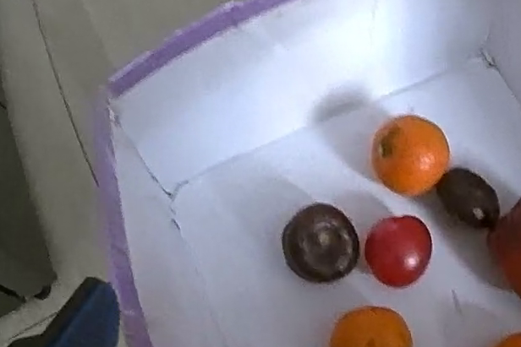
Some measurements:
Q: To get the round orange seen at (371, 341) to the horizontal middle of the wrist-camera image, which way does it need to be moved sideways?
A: left
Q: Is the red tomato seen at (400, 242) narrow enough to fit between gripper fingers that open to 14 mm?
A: no
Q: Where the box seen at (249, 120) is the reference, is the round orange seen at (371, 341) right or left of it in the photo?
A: right
